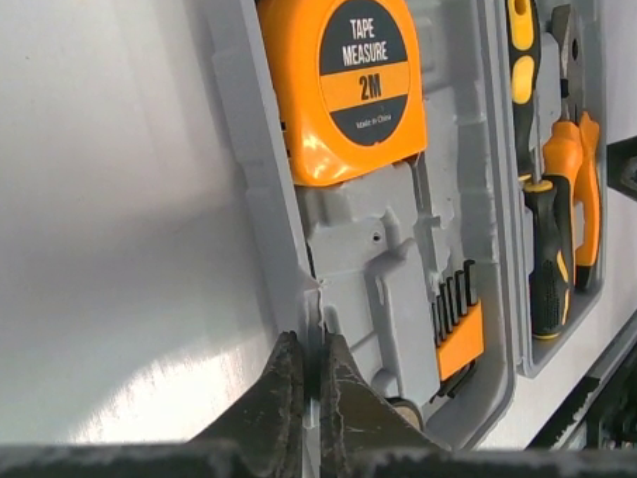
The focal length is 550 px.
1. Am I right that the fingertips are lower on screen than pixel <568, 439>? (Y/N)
N
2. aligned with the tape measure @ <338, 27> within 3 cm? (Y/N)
N
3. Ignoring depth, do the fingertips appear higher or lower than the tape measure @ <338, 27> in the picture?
lower
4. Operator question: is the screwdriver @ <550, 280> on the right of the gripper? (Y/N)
Y
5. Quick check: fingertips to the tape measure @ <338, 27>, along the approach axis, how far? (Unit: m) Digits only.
0.064
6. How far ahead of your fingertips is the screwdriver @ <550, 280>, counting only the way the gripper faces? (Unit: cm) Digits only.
9.7
